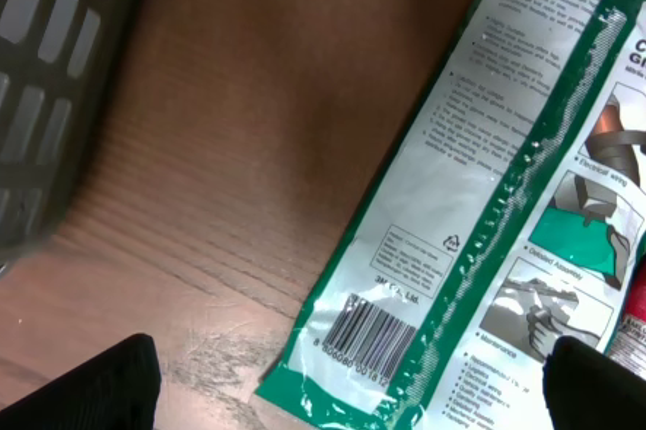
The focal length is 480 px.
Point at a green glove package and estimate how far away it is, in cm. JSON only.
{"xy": [600, 63], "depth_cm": 22.1}
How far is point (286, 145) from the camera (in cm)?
23.4
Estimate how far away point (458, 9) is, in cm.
23.8
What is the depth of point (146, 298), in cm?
23.1
